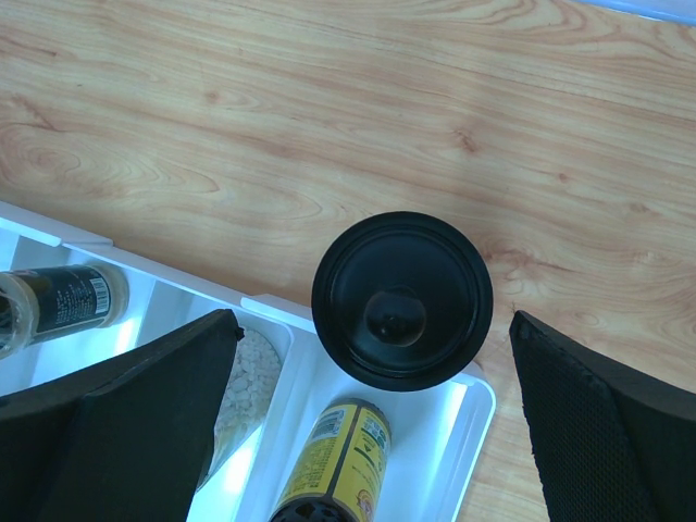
point (x=397, y=472) camera depth	27 centimetres
point (x=322, y=439) camera depth	22 centimetres
point (x=59, y=244) camera depth	25 centimetres
point (x=94, y=347) camera depth	29 centimetres
point (x=461, y=177) camera depth	26 centimetres
